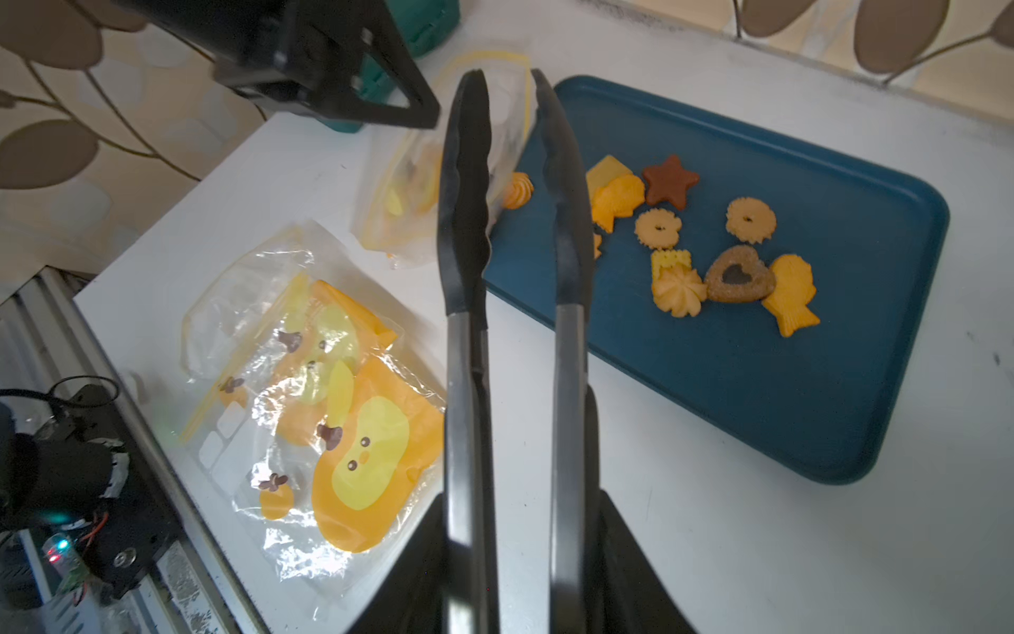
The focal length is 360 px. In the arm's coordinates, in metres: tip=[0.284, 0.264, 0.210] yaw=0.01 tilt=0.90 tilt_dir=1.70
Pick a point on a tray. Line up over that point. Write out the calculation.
Tray: pixel (800, 394)
Going straight down, the gripper lands at: (516, 514)
Gap right in the picture ≈ 0.192 m
Gap up in the picture ≈ 0.067 m
Picture right, in the arm's axes = (cos(yaw), sin(yaw)) = (cos(0.01), sin(0.01)) = (1.000, 0.010)
Picture up, in the arm's axes = (-sin(yaw), cos(yaw)) = (-0.010, 1.000)
Move = gap right × picture right + gap up × picture up = 0.192 × (1.000, 0.010) + 0.067 × (-0.010, 1.000) = (0.191, 0.069) m
Target = tip + move = (0.284, 0.264) + (0.191, 0.069) = (0.475, 0.333) m
Length of the move = √(0.191² + 0.069²) = 0.203 m
Already lined up (within 0.02 m)? 0.203 ≥ 0.02, so no
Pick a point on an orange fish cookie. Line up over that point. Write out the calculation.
Orange fish cookie: pixel (787, 302)
Going straight down, the gripper lands at: (516, 514)
Gap right in the picture ≈ 0.194 m
Gap up in the picture ≈ 0.134 m
Picture right, in the arm's axes = (cos(yaw), sin(yaw)) = (cos(0.01), sin(0.01)) = (1.000, 0.010)
Picture up, in the arm's axes = (-sin(yaw), cos(yaw)) = (-0.010, 1.000)
Move = gap right × picture right + gap up × picture up = 0.194 × (1.000, 0.010) + 0.134 × (-0.010, 1.000) = (0.193, 0.136) m
Target = tip + move = (0.284, 0.264) + (0.193, 0.136) = (0.477, 0.400) m
Length of the move = √(0.193² + 0.136²) = 0.236 m
Already lined up (within 0.02 m)? 0.236 ≥ 0.02, so no
